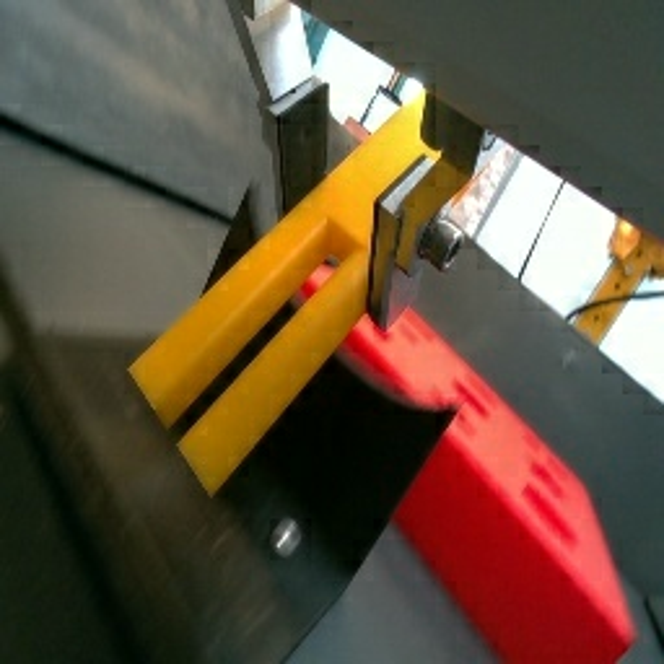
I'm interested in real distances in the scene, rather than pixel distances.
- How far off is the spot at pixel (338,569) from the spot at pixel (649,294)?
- It's about 532mm.
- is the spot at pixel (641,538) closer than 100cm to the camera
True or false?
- True.
